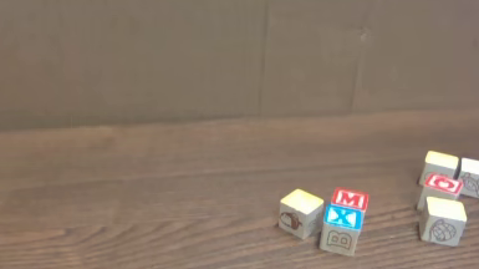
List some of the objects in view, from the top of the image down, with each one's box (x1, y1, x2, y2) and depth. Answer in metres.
- wooden letter block: [419, 151, 459, 186], 0.432 m
- wooden letter block: [417, 173, 463, 210], 0.394 m
- wooden letter block: [331, 188, 370, 212], 0.375 m
- wooden letter block: [279, 189, 323, 239], 0.364 m
- wooden letter block: [419, 197, 467, 247], 0.352 m
- wooden letter block: [320, 204, 363, 257], 0.342 m

